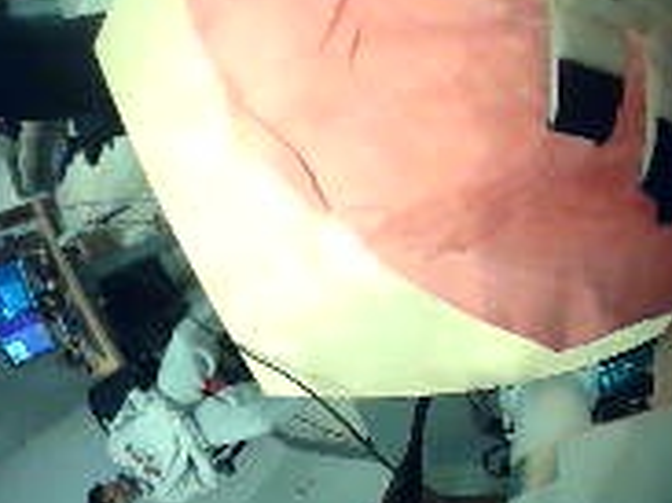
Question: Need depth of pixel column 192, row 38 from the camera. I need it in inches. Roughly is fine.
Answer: Pixel column 192, row 38 sits about 10 in away.

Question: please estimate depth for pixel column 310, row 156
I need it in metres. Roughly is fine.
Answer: Roughly 0.23 m from the viewpoint.

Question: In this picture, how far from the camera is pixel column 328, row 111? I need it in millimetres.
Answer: Roughly 199 mm from the viewpoint.

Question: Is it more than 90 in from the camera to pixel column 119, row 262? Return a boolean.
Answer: false

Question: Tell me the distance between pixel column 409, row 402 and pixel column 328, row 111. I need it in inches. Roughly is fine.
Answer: It's about 23 in.

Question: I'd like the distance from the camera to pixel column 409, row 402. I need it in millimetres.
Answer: Approximately 559 mm.

